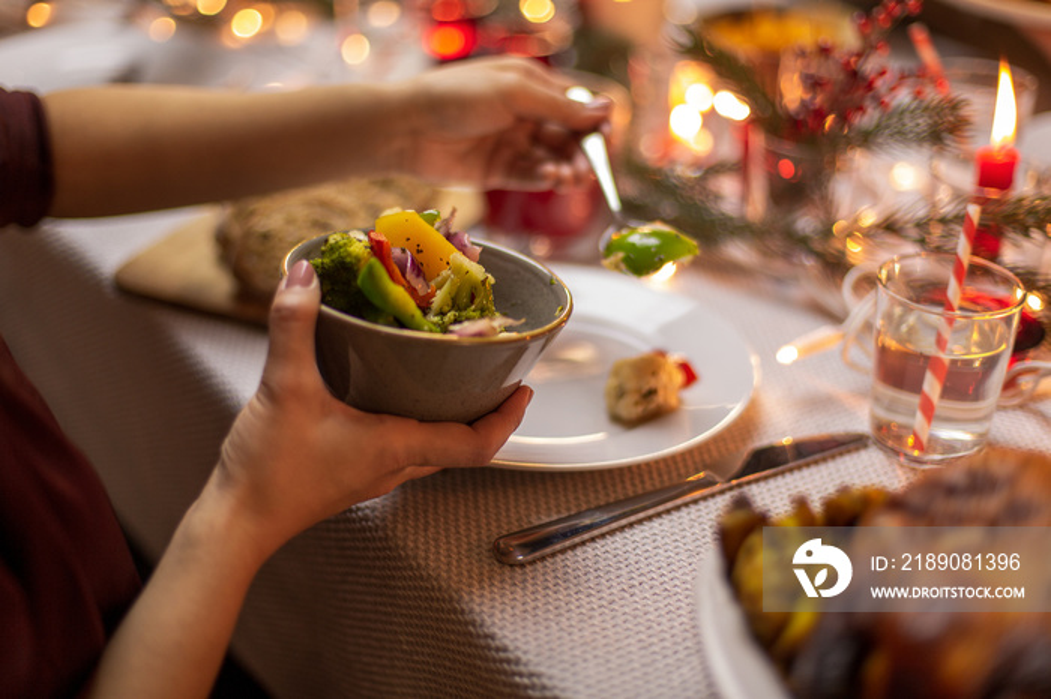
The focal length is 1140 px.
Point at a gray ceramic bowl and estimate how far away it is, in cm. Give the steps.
Location: (442, 356)
Opposite edges: (322, 374), (568, 317)
Apparent span = √((568 - 322)² + (374 - 317)²) = 253 px
True span ≈ 12.2 cm
Distance from the camera = focal length · true span / apparent span = 1140 · 12.2 / 253 = 55.0 cm
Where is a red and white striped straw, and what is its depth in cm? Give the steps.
Location: (946, 332)
Opposite edges: (916, 449), (976, 203)
Apparent span = √((976 - 916)² + (449 - 203)²) = 253 px
True span ≈ 13.5 cm
Distance from the camera = focal length · true span / apparent span = 1140 · 13.5 / 253 = 60.8 cm
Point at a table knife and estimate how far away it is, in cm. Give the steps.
Location: (667, 498)
Opposite edges: (496, 555), (865, 435)
Apparent span = √((865 - 496)² + (555 - 435)²) = 388 px
True span ≈ 20.7 cm
Distance from the camera = focal length · true span / apparent span = 1140 · 20.7 / 388 = 60.8 cm
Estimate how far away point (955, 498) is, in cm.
45.1
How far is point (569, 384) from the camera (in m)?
0.70
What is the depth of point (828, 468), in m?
0.64
